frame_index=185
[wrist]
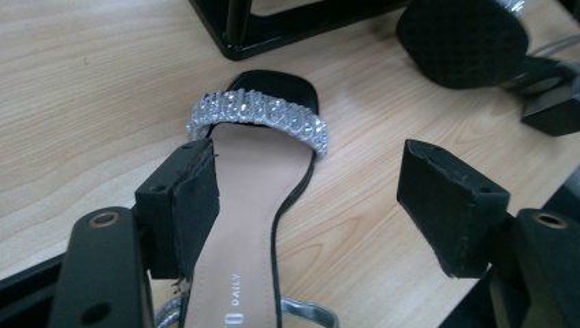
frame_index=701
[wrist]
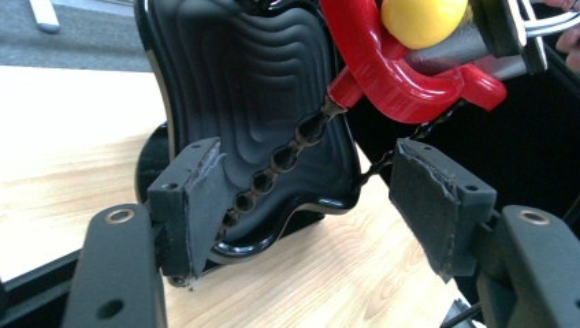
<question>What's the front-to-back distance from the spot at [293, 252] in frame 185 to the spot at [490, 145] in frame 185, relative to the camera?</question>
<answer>0.094 m</answer>
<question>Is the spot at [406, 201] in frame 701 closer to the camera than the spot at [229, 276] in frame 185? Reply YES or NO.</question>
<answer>YES</answer>
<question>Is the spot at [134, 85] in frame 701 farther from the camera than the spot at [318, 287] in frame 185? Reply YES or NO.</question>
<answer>YES</answer>
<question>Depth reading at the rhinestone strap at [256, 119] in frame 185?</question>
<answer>0.199 m</answer>
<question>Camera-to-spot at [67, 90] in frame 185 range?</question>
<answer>0.210 m</answer>
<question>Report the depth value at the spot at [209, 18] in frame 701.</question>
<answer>0.303 m</answer>
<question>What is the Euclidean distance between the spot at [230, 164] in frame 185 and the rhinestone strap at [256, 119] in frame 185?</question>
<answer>0.044 m</answer>
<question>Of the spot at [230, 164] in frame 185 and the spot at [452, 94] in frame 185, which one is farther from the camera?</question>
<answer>the spot at [452, 94] in frame 185</answer>
